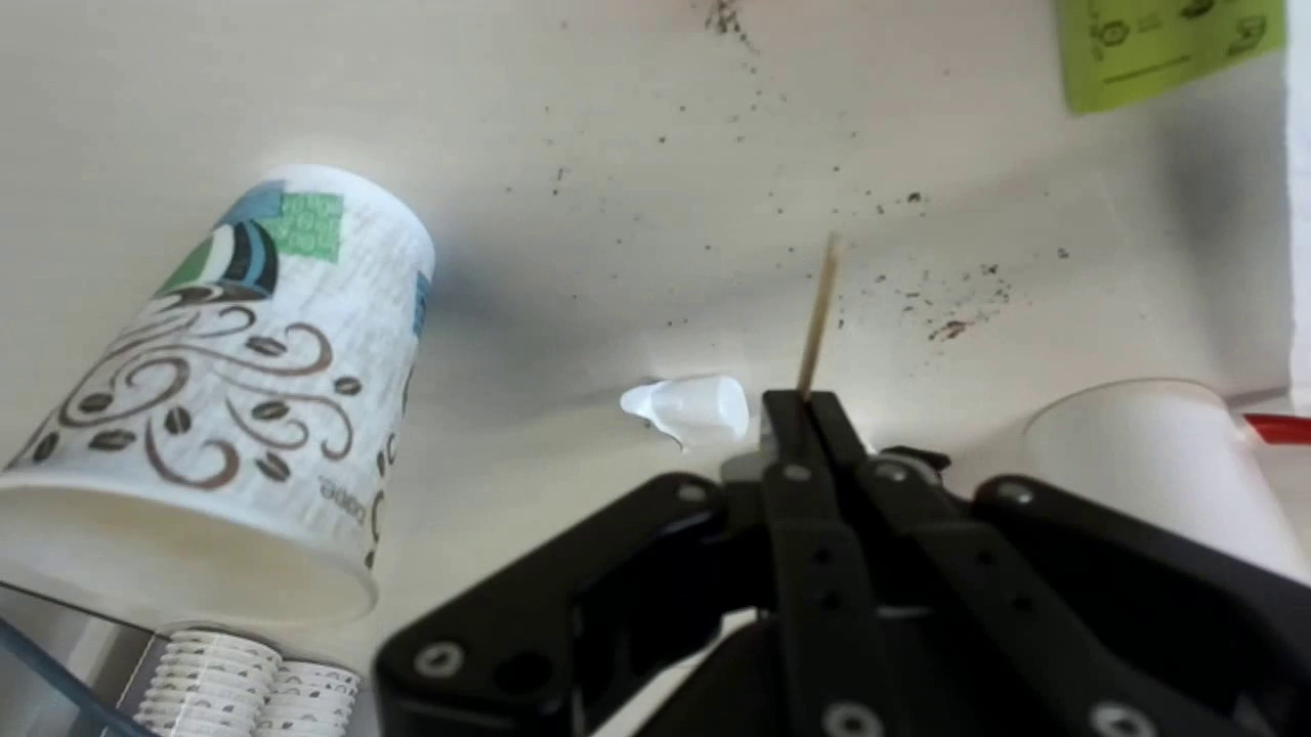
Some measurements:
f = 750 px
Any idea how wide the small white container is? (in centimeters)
2.7 cm
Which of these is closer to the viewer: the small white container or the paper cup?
The paper cup
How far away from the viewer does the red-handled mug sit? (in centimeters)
27.0 cm
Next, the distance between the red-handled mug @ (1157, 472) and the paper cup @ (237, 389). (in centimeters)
29.4 cm
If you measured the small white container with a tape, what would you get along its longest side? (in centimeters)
4.2 cm
